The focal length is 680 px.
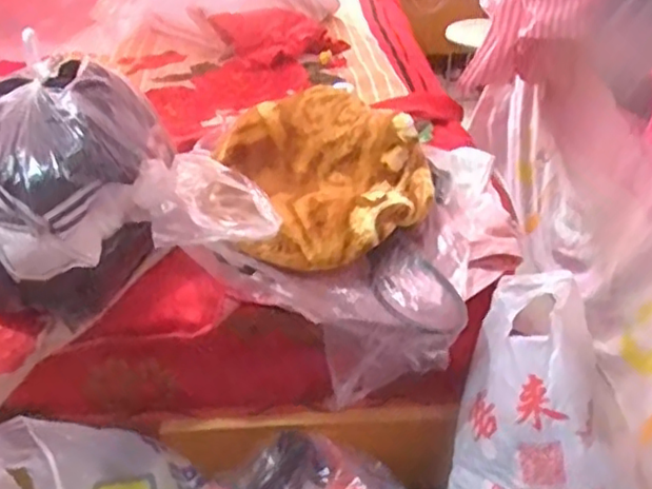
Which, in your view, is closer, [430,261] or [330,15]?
[430,261]

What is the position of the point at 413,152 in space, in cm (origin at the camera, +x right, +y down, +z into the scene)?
(10.5, -11.1, 82.6)

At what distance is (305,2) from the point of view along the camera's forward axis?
1.399 m

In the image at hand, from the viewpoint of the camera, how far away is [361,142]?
82.3 cm

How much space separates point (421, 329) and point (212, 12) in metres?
0.857

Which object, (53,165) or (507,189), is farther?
(507,189)

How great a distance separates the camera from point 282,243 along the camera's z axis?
2.410 feet

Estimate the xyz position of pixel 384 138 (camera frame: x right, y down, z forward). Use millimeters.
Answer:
(70, -126, 815)

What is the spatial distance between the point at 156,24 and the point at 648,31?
90.3cm

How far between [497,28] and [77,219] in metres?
1.010

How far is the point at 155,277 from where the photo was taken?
78.7 centimetres

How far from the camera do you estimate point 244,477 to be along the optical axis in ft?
2.687

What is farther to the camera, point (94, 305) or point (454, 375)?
point (454, 375)

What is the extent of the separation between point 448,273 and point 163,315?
322 mm

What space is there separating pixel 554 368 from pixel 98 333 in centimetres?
49.1

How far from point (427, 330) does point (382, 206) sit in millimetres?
139

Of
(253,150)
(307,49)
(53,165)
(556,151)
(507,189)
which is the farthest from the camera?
(507,189)

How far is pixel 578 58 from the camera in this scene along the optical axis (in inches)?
50.87

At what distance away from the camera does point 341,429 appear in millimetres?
887

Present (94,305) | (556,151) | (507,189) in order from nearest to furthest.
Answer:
(94,305)
(556,151)
(507,189)

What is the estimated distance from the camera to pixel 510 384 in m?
0.710

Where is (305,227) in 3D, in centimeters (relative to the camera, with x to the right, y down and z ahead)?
(-2.1, -1.9, 73.3)

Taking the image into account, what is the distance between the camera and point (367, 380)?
76.1cm
